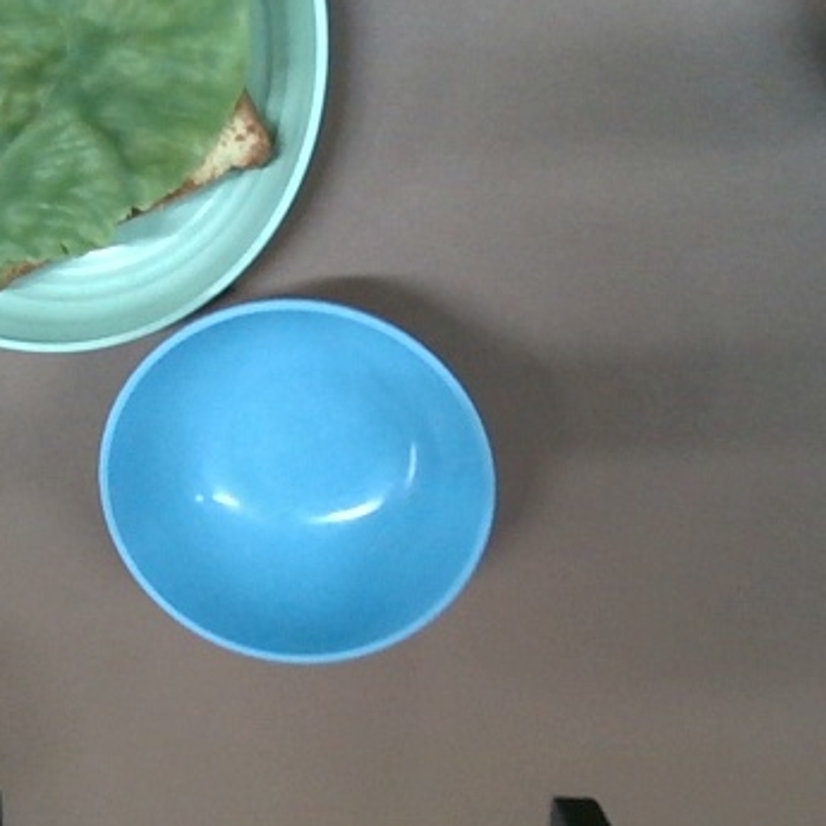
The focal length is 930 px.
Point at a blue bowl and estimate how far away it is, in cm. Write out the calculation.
Location: (298, 460)
Edges: (101, 481), (494, 481)
Size in pixels = 494 - 101 = 393 px
Actual size ≈ 13.6 cm
Distance = focal length · actual size / size in pixels = 930 · 13.6 / 393 = 32.2 cm
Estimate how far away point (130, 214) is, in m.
0.307
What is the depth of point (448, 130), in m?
0.316
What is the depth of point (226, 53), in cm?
27.6
